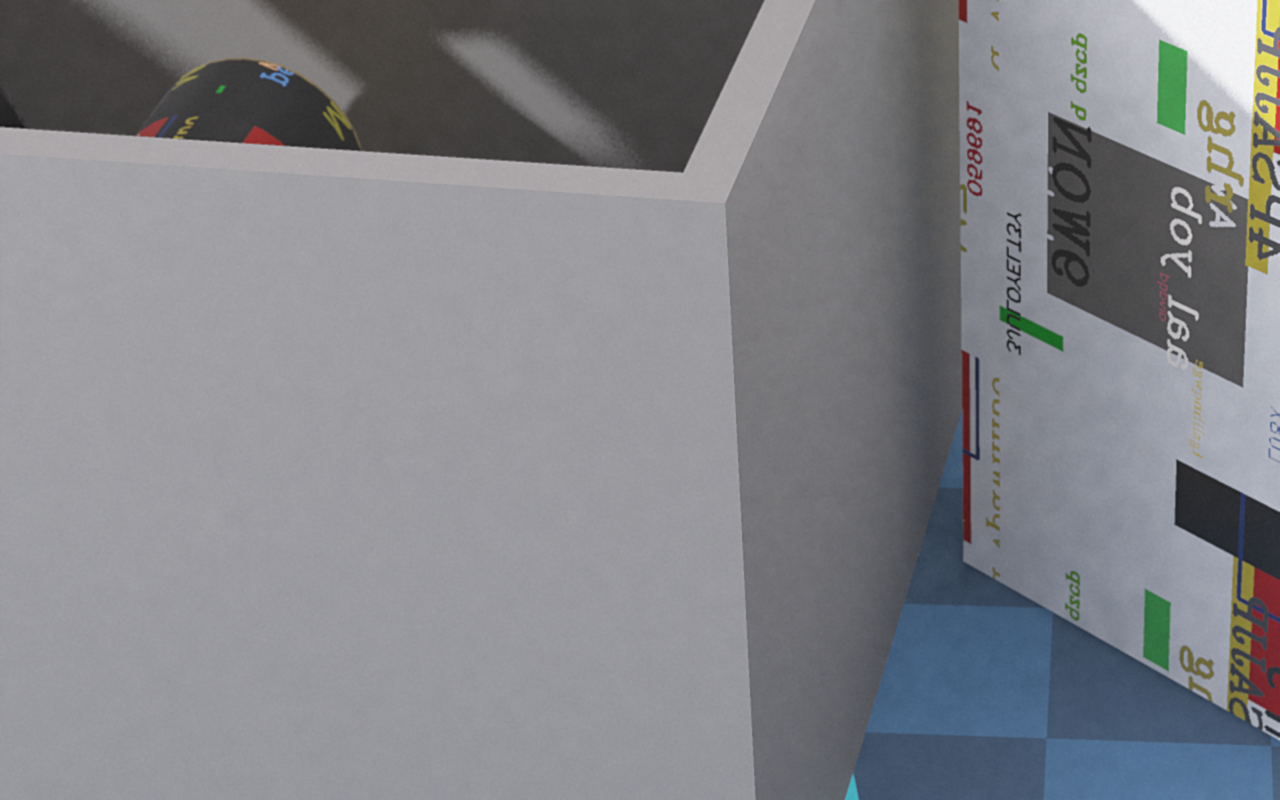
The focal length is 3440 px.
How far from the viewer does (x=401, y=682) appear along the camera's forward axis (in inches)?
22.55

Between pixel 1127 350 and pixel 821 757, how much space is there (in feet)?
0.33

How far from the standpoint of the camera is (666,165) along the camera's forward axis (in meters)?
0.85

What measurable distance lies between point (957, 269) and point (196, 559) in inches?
9.16

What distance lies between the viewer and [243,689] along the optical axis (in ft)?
1.91

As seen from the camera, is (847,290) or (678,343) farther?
(847,290)

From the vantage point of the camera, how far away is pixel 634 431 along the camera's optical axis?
1.752ft

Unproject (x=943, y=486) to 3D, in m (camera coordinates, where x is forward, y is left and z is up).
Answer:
(0.746, -0.066, -0.019)

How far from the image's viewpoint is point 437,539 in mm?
555

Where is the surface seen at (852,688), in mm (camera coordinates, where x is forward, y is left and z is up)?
(654, -40, -55)

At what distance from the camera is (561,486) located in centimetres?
54.3

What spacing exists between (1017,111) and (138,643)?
0.20m

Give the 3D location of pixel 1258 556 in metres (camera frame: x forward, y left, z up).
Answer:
(0.648, -0.116, -0.029)

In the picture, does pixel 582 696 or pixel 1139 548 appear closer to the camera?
pixel 582 696

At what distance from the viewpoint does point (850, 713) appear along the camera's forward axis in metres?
0.65

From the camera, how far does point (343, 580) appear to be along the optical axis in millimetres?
564

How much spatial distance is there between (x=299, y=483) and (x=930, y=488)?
0.21m

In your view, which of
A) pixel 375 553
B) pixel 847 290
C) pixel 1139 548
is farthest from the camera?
pixel 1139 548

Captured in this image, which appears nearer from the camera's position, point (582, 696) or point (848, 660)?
point (582, 696)

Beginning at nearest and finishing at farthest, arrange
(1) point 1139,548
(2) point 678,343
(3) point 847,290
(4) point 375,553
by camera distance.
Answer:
(2) point 678,343
(4) point 375,553
(3) point 847,290
(1) point 1139,548

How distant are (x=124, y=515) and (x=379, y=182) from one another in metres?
0.08

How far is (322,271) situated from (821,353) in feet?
0.34

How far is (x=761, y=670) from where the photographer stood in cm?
56.4
